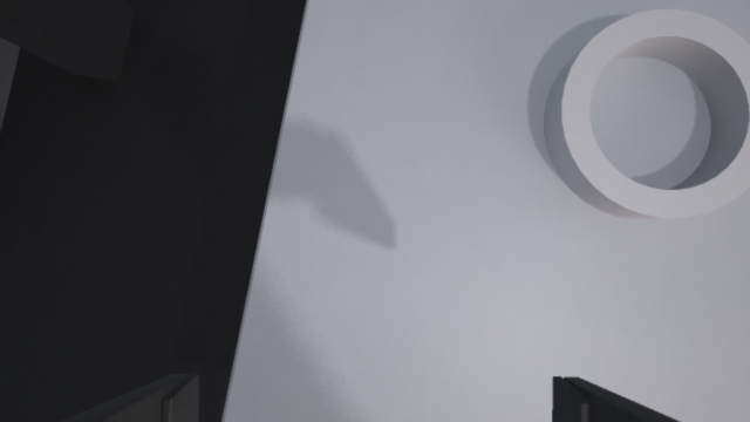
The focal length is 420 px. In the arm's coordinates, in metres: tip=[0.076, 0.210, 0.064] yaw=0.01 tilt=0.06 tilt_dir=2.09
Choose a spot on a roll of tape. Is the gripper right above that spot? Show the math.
Roll of tape: pixel (718, 86)
Where the gripper would land: (382, 312)
Error right in the image ≈ 0.174 m
Error up in the image ≈ 0.119 m
Image right, in the arm's axes = (cos(yaw), sin(yaw)) = (cos(0.01), sin(0.01)) = (1.000, 0.010)
Image up, in the arm's axes = (-sin(yaw), cos(yaw)) = (-0.010, 1.000)
Move = error right * image right + error up * image up = 0.174 * (1.000, 0.010) + 0.119 * (-0.010, 1.000) = (0.173, 0.121) m
Target = tip + move = (0.076, 0.210) + (0.173, 0.121) = (0.249, 0.331) m
Distance to move = sqrt(0.173^2 + 0.121^2) = 0.211 m
Lined up (within 0.02 m)? 0.211 >= 0.02, so no
